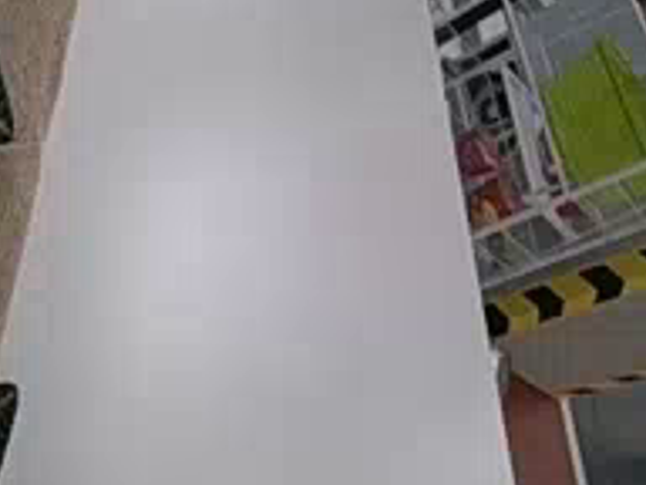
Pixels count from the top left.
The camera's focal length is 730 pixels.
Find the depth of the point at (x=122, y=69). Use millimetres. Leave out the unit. 343
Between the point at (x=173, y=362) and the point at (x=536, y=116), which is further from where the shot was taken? point at (x=536, y=116)
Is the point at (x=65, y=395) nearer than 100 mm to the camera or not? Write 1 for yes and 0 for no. 0
